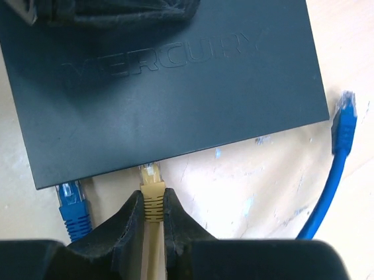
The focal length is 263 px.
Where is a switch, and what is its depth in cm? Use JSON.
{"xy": [162, 87], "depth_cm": 13.0}
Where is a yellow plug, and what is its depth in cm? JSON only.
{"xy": [150, 181], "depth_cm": 14.2}
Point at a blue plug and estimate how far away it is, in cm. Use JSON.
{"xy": [73, 202], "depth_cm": 13.8}
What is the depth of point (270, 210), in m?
0.16
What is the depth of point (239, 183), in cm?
16.2
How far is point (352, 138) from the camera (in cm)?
14.8
